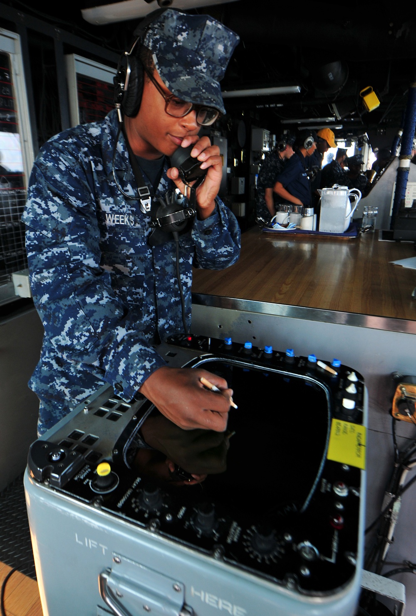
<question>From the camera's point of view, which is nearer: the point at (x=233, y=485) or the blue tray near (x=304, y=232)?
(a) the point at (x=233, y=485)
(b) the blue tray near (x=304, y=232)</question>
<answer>(a)</answer>
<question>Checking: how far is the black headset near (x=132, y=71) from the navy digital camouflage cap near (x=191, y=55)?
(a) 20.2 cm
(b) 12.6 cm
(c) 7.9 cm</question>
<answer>(b)</answer>
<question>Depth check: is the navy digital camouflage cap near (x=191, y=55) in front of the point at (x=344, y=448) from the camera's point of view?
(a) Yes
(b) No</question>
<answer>(b)</answer>
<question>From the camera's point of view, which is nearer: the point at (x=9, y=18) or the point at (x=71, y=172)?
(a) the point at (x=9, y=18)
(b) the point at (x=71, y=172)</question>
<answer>(b)</answer>
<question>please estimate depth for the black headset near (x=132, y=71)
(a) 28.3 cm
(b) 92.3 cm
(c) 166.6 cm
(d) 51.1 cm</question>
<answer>(b)</answer>
